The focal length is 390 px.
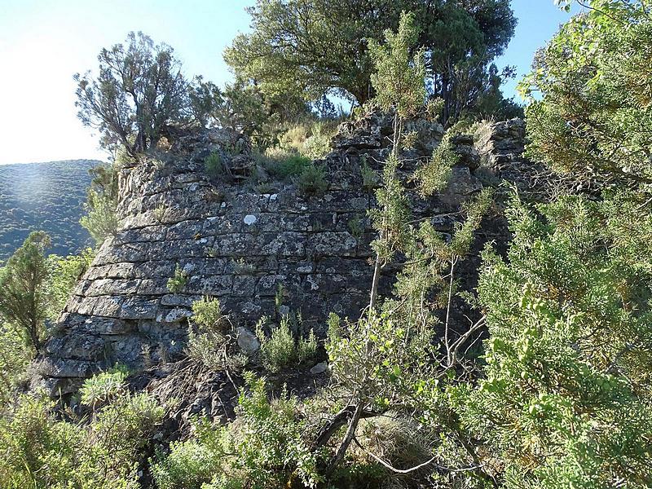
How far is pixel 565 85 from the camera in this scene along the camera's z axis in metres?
2.90

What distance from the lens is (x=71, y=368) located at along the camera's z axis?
520 centimetres

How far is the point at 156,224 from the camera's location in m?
6.37

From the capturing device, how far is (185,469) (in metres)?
2.91

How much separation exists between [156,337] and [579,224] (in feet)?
16.4

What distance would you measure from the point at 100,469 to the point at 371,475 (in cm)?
209

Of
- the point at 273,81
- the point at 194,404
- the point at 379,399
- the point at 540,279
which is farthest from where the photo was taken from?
the point at 273,81

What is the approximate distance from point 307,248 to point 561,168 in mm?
3332

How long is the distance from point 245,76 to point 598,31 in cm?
997

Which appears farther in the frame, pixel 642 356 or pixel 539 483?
pixel 642 356

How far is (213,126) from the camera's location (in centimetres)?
798

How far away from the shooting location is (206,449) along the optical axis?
290cm

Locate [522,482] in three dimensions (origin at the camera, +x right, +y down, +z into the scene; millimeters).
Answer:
(835, 1008, 1673)

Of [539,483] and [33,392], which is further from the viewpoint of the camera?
[33,392]

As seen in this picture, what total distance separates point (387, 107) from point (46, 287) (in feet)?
21.6

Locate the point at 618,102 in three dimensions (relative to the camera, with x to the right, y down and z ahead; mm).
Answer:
(2015, -978, 2713)

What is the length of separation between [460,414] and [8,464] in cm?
305

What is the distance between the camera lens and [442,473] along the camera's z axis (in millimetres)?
2941

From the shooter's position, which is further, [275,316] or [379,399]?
[275,316]

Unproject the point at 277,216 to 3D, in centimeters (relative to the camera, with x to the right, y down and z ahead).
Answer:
(-73, -42, 593)

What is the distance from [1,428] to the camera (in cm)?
284

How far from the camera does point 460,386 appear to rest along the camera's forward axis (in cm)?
206

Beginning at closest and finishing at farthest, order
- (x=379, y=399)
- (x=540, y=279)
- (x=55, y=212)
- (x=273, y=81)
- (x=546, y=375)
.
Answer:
1. (x=546, y=375)
2. (x=540, y=279)
3. (x=379, y=399)
4. (x=273, y=81)
5. (x=55, y=212)
